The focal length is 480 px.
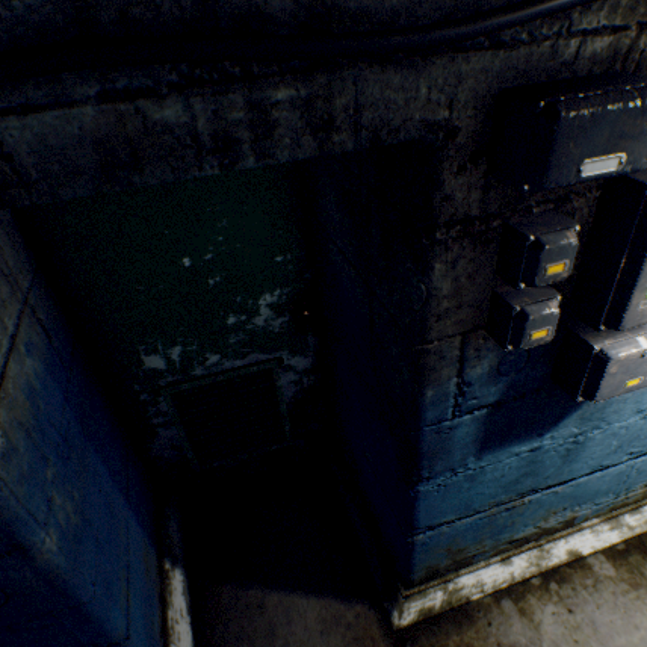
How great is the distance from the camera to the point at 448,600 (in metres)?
2.14

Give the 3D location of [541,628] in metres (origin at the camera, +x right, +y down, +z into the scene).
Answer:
(1.01, 1.42, 2.05)

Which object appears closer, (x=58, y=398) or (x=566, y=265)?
(x=566, y=265)

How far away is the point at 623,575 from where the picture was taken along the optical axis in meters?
2.22

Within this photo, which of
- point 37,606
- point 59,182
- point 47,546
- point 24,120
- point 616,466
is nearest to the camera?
point 24,120

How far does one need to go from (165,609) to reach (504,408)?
5.87ft

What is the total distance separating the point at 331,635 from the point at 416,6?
92.9 inches

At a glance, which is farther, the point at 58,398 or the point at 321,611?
the point at 321,611

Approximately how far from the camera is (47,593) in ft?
4.57

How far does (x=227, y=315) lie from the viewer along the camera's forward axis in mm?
2294

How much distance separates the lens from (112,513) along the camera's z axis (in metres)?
1.90

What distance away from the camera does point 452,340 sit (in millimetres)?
1340

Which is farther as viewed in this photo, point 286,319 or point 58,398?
point 286,319

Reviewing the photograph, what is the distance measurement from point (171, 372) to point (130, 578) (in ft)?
3.02

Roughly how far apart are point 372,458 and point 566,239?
4.35ft

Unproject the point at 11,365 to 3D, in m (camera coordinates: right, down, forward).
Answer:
(-0.90, 0.13, 1.44)

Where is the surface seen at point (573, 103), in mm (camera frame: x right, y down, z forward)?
(453, -389, 901)

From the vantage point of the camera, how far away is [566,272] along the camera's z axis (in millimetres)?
1151

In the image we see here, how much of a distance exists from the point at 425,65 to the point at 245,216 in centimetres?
126

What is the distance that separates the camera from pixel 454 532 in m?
1.94

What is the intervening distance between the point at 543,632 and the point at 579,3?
2.35 metres

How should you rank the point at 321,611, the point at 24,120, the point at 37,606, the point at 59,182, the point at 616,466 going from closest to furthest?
the point at 24,120, the point at 59,182, the point at 37,606, the point at 616,466, the point at 321,611

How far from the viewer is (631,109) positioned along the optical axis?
923 mm
